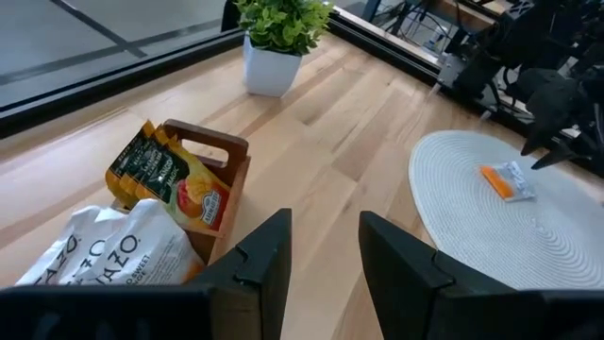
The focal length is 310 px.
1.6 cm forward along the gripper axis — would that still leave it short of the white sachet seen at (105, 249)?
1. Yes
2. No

1.

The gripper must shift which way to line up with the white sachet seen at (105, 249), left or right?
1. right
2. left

2.

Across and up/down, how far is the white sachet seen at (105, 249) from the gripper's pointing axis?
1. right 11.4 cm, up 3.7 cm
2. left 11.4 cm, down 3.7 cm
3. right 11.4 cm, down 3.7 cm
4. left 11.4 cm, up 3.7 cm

2.

